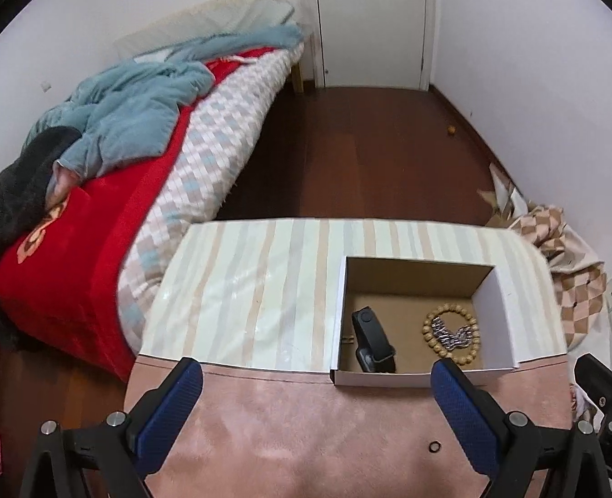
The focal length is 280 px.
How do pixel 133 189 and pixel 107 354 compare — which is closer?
pixel 107 354

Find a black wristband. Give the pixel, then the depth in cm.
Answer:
[372,340], 24.5 cm

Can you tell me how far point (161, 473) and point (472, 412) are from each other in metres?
0.33

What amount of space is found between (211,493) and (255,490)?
5.1cm

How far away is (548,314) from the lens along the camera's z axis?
0.28 m

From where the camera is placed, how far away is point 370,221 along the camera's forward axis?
41.0 centimetres

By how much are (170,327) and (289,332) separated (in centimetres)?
16.3

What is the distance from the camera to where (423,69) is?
1.78m

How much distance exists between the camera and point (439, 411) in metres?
0.23

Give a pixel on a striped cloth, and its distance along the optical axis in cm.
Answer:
[259,288], 35.4 cm

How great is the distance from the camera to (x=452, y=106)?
1572 millimetres

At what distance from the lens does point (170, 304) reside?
0.35 meters

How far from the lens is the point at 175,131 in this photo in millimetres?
586

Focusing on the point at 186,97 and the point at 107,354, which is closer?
the point at 107,354

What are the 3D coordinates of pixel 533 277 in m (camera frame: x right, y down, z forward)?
(0.337, 0.032, 0.311)

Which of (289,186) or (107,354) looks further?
(289,186)

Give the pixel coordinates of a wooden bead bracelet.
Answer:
(429, 329)

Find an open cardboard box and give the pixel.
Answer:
(502, 315)

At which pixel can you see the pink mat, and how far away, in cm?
(304, 461), 21.9 cm

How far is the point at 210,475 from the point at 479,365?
1.070ft

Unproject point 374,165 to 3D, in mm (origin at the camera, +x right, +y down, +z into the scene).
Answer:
(315, -396, 1246)

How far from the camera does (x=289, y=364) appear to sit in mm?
288
